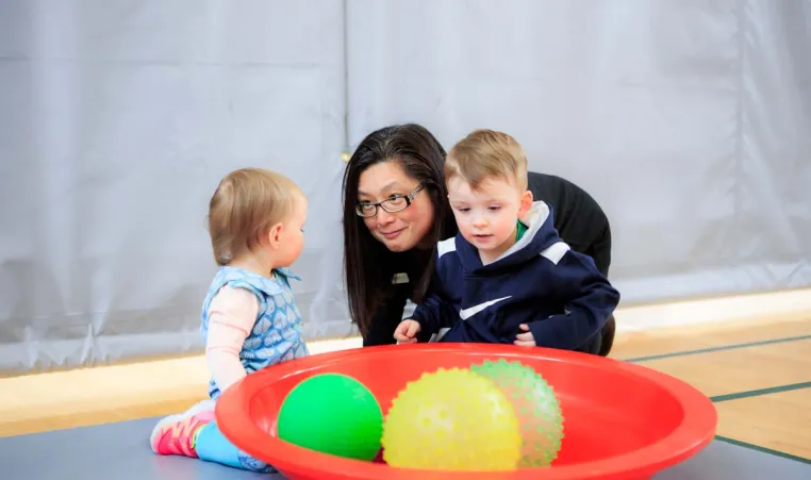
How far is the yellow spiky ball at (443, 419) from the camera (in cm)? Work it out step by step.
Endpoints: (383, 421), (518, 421)
Actual size ≈ 15.1 cm
Size in the image = 518 − 383 = 135 px
Focal length ≈ 830 px
Depth = focal length × actual size / size in the image = 830 × 15.1 / 135 = 92.8 cm
